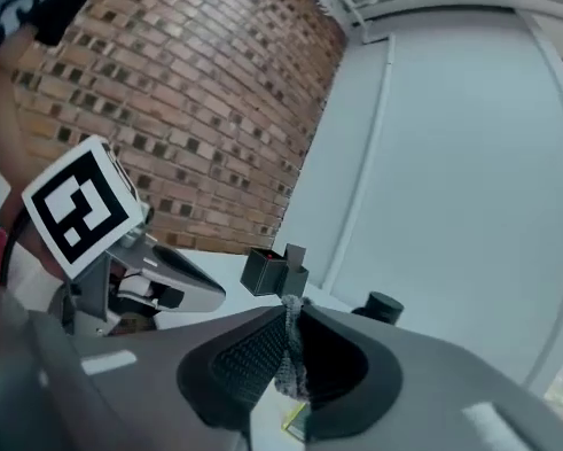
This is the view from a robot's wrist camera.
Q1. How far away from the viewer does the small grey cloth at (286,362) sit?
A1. 9.7 centimeters

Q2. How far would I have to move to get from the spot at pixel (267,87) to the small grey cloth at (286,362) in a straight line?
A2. 90.1 centimeters

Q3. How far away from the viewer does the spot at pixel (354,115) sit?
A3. 75.8 centimeters

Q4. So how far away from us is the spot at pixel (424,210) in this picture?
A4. 48.5 centimeters

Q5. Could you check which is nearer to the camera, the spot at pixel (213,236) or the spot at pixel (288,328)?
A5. The spot at pixel (288,328)

